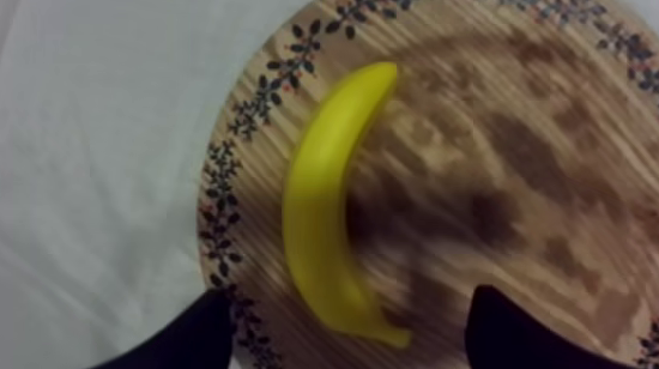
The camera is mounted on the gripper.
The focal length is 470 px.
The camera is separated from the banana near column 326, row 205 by 27.0 centimetres.
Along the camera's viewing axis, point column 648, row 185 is 23.8 centimetres out.
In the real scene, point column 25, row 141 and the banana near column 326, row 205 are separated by 27.5 centimetres, point to point.
